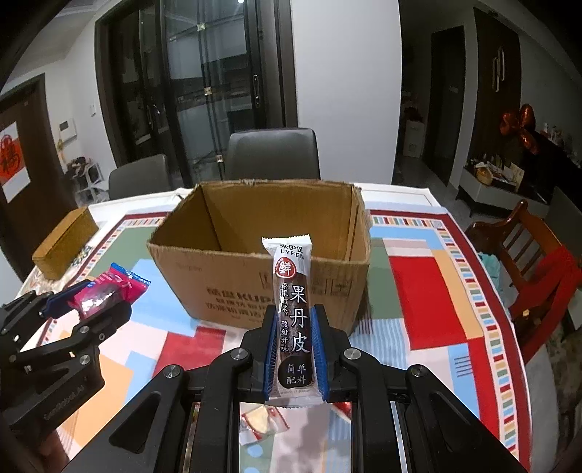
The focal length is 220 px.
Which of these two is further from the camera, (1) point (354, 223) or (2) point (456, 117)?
(2) point (456, 117)

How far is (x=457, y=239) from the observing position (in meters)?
0.416

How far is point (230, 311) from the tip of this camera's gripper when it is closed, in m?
0.162

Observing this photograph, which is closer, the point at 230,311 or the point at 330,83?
the point at 230,311

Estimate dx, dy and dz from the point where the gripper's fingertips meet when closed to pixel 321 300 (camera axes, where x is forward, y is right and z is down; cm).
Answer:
(8.3, 2.5, 1.2)

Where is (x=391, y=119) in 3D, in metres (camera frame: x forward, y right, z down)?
(1.055, 0.561, -0.758)

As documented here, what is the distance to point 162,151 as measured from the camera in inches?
58.12

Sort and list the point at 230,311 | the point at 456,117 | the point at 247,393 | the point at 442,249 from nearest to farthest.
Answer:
the point at 247,393 < the point at 230,311 < the point at 442,249 < the point at 456,117

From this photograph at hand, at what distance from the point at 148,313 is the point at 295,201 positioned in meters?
0.308

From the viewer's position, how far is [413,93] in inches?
96.60

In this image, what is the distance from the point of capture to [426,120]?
96.23 inches

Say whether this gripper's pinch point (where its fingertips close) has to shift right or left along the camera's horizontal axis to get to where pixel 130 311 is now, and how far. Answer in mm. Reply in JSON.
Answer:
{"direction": "left", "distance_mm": 121}

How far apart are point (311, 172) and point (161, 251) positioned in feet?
2.374

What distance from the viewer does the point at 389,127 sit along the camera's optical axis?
109.2 cm

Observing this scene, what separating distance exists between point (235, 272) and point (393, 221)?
1.303ft

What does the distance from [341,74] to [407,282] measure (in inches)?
45.81

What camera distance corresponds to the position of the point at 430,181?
232.4 cm

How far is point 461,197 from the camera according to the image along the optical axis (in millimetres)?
1938

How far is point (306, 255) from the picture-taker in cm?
14.4

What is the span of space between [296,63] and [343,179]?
78.5 centimetres

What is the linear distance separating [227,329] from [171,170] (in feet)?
5.876

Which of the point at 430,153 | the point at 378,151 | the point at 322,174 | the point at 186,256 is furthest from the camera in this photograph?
the point at 430,153

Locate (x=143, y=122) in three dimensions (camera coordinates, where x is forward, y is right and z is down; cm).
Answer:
(152.3, -144.8, -123.1)

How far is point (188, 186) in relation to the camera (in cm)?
161.4

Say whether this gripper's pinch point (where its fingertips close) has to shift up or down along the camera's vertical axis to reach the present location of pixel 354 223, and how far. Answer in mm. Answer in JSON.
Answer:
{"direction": "up", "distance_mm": 71}

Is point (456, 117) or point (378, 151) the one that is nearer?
point (378, 151)

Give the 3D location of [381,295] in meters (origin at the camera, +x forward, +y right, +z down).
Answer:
(0.328, 0.136, 0.071)
